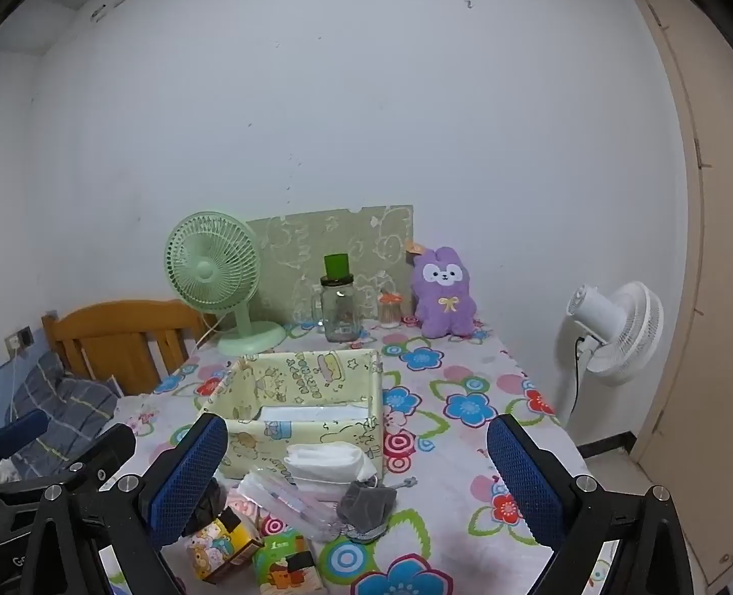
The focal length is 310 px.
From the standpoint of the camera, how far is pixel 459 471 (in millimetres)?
301

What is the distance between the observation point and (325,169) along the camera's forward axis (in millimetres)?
705

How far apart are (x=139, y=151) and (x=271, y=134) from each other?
430 mm

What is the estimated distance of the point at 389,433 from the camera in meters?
0.380

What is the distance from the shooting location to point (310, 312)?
31.80 inches

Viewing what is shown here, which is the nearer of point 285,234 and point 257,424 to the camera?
point 257,424

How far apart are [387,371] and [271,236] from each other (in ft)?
1.483

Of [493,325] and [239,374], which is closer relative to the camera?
[239,374]

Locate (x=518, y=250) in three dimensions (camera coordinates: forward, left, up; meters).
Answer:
(0.747, -0.398, 0.131)

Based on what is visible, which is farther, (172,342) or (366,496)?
(172,342)

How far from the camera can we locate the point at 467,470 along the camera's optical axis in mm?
299

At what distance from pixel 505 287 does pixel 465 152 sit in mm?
363

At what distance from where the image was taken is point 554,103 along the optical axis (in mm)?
622

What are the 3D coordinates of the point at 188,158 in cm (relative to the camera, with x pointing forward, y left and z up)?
(68.5, 47.4, 39.1)

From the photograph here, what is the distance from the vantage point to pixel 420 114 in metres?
0.659

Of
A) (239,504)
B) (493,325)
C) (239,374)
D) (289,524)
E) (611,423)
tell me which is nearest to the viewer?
(289,524)

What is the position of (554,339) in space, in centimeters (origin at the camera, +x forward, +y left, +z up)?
(81.3, -56.8, -11.5)

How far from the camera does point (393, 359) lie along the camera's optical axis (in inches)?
22.79

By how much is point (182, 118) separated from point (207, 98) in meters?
0.089

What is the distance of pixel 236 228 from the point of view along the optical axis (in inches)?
21.30

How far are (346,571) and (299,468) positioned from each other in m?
0.108

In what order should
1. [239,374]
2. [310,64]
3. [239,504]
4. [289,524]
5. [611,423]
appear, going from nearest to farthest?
[289,524] → [239,504] → [239,374] → [310,64] → [611,423]

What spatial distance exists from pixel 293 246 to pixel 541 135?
0.726m
